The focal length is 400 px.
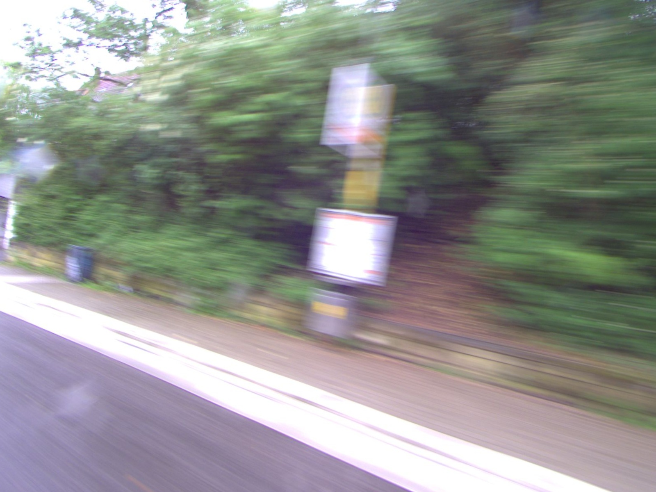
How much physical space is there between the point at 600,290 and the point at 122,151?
30.0 ft

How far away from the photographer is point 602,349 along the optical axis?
4359 mm

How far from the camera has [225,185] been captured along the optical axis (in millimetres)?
8715

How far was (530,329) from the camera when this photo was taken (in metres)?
4.99

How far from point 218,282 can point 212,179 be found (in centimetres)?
263

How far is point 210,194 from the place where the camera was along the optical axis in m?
9.25

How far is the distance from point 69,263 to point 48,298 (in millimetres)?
3477

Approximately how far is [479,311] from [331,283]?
6.83 feet

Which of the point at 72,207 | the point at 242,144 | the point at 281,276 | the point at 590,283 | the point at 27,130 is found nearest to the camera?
the point at 590,283

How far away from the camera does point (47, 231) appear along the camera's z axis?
34.1ft

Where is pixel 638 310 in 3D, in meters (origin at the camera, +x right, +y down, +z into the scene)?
(3.20, 0.64, 4.12)

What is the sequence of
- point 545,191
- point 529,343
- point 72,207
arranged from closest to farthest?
point 529,343 < point 545,191 < point 72,207

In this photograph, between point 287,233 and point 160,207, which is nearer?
point 287,233

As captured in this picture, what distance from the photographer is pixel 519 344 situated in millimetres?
4795

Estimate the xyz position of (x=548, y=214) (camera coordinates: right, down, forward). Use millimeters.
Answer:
(3091, -427, 5652)

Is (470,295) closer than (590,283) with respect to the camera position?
No

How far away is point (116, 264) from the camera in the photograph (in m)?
8.77

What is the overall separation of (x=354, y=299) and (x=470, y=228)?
2.61 metres

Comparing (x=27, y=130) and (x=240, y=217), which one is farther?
(x=27, y=130)

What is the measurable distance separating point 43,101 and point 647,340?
11.8m

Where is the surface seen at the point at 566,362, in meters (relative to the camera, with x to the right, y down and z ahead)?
(2.54, 1.20, 4.27)

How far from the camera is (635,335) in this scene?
4137mm

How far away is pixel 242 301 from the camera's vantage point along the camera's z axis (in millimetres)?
6810
